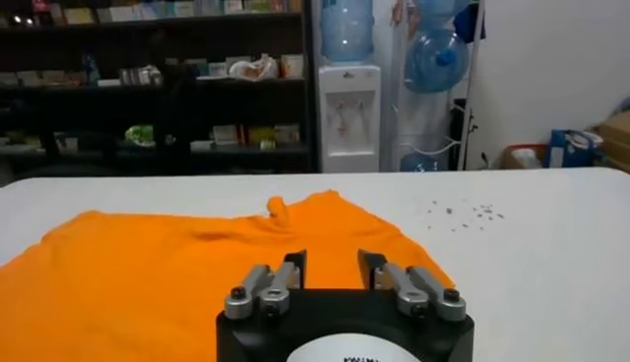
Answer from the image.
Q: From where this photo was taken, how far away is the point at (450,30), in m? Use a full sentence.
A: From the viewpoint of this photo, the point at (450,30) is 1.49 meters away.
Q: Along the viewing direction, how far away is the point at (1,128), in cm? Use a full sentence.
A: The depth of the point at (1,128) is 204 centimeters.
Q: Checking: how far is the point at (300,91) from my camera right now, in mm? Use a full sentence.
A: The camera is separated from the point at (300,91) by 1845 millimeters.
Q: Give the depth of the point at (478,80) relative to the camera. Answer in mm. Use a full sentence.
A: The camera is separated from the point at (478,80) by 1825 millimeters.
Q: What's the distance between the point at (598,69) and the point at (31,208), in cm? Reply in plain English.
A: Straight-line distance, the point at (598,69) to the point at (31,208): 245 centimeters.
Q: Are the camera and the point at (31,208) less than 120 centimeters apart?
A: Yep
